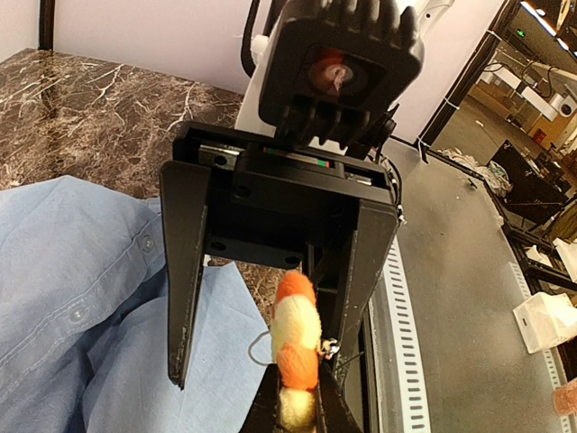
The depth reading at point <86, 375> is 17.4 centimetres.
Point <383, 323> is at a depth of 34.0 centimetres.
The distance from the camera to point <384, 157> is 58.8 centimetres.
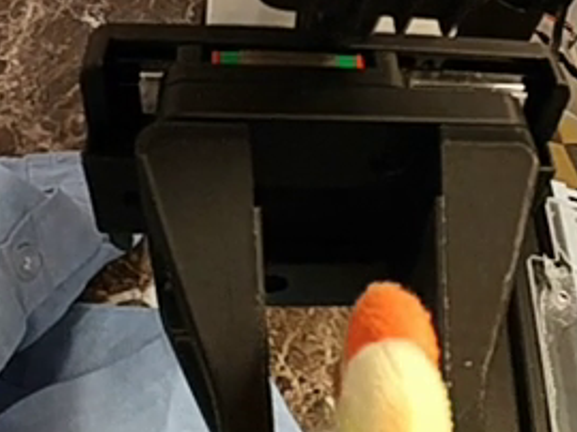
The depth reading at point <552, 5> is 44.8 centimetres.
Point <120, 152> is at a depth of 15.4 centimetres.
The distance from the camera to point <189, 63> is 13.8 centimetres.
